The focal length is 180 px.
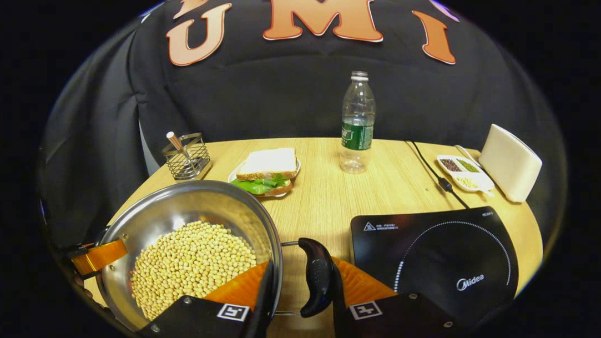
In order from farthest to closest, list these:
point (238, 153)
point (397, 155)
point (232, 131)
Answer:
point (232, 131) → point (238, 153) → point (397, 155)

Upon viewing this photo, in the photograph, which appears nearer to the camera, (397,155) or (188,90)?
(397,155)

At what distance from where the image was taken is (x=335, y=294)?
0.078 meters

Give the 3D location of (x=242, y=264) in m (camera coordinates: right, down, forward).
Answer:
(-0.071, 0.130, 0.177)

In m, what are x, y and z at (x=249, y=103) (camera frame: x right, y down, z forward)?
(-0.172, -0.258, 0.553)

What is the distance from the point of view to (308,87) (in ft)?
1.656

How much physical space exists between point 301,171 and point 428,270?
0.328 metres

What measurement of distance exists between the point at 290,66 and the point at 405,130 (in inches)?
18.14

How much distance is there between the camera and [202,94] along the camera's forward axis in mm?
535

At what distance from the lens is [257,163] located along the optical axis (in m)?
0.374

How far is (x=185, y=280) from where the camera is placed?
145 mm

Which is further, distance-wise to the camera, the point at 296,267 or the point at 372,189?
the point at 372,189

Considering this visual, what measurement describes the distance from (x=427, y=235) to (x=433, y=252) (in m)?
0.030

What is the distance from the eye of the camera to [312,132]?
23.86 inches

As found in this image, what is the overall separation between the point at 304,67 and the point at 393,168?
414 mm

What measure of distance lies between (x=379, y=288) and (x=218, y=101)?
690 mm

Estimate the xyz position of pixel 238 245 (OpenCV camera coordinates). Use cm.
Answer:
(-8.2, 11.2, 20.3)

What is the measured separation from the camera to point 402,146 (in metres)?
0.472

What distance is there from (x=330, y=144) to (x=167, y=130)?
767mm

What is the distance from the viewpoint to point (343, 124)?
324 mm

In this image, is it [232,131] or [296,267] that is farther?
[232,131]

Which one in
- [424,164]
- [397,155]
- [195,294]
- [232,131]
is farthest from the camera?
[232,131]

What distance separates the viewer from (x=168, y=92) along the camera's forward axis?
54.0 centimetres
